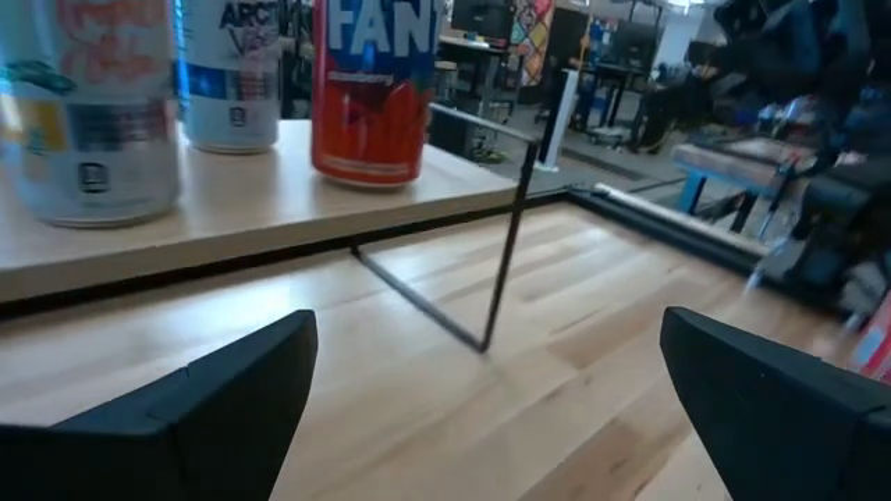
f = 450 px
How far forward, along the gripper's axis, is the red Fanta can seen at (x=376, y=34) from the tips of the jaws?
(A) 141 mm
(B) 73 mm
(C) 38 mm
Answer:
A
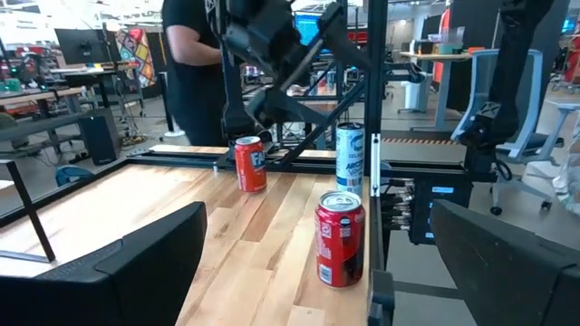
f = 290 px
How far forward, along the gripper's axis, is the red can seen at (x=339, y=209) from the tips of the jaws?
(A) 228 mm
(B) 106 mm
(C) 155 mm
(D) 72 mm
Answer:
A
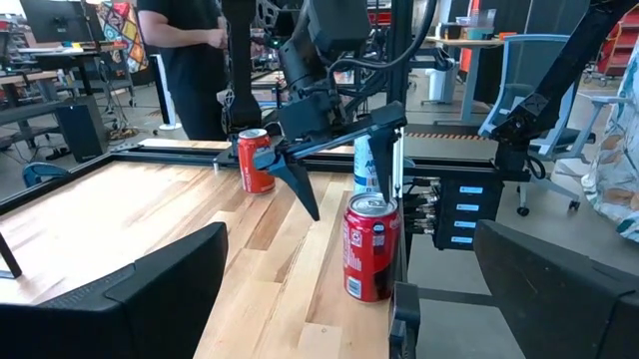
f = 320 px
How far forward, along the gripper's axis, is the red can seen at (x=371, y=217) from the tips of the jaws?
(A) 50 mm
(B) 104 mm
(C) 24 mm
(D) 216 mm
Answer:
D
